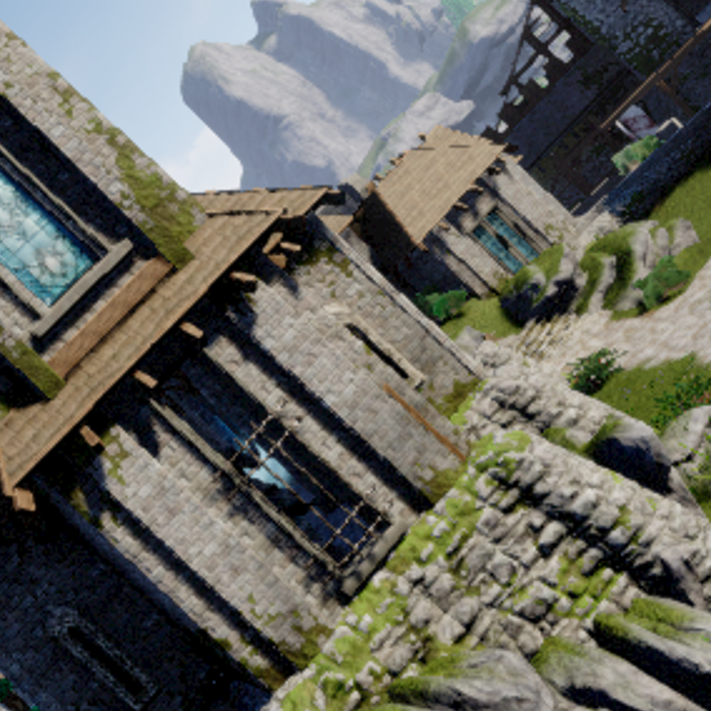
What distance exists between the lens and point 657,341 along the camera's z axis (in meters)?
27.5

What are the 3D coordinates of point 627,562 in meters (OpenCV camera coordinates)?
(4.51, 3.65, 14.87)

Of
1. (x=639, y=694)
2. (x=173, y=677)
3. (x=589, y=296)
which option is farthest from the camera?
(x=589, y=296)

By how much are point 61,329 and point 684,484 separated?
38.7 ft

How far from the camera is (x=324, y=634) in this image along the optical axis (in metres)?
13.5

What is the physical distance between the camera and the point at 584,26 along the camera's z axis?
202 ft

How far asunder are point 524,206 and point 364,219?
724cm

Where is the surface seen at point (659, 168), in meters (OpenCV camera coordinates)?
(13.35, -8.25, 42.59)

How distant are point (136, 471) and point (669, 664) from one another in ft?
29.8

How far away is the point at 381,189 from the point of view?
40.2 meters

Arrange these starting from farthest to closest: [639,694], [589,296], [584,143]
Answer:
[584,143], [589,296], [639,694]

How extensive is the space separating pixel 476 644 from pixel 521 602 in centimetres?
109

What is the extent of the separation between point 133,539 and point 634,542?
862 cm

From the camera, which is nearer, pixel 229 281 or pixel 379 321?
pixel 229 281

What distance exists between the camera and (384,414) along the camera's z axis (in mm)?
15074

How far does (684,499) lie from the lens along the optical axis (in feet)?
52.3

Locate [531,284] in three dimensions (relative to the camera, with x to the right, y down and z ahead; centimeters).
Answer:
(647, -256, 3433)

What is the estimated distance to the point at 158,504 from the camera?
1308 cm

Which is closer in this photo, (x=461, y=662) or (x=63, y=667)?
(x=461, y=662)

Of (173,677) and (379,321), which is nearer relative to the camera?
(173,677)

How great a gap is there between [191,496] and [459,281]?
27018 millimetres

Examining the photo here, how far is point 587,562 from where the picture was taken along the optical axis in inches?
585

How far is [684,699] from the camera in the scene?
1339 centimetres
